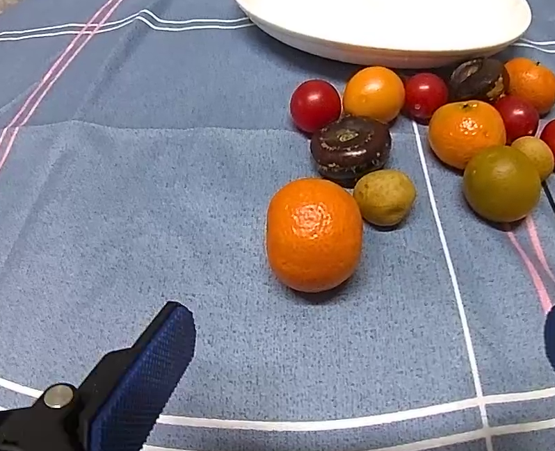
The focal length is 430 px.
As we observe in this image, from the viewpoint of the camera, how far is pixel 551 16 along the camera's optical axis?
0.34 metres

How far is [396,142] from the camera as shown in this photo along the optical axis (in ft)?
0.77

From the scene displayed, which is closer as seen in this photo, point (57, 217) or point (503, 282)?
point (503, 282)

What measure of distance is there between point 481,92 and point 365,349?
0.539 feet

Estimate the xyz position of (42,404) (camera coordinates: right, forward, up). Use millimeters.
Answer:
(-49, 72, -36)

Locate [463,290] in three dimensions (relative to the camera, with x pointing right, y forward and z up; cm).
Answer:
(8.1, 17.4, -3.0)

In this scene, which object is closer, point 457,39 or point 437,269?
point 437,269

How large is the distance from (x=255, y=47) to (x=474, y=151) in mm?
186

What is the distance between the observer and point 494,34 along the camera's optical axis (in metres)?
0.29

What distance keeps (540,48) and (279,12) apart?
0.762 feet

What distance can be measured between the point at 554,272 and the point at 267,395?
14.5cm

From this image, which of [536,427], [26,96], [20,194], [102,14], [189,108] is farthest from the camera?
[102,14]

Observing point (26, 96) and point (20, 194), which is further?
point (26, 96)

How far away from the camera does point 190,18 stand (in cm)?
34.3

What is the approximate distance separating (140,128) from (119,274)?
0.10 meters

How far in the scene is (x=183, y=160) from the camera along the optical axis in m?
0.24

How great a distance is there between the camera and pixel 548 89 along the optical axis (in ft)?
0.74

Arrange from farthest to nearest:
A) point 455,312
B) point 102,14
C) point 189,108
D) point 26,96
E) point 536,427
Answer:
point 102,14
point 26,96
point 189,108
point 455,312
point 536,427

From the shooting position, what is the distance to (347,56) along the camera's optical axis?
25.3 centimetres

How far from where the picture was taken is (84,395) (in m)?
0.08

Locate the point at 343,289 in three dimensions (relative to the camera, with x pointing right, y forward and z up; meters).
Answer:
(0.028, 0.182, -0.028)

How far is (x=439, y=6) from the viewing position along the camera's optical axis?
0.34 meters

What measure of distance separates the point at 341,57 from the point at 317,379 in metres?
0.20
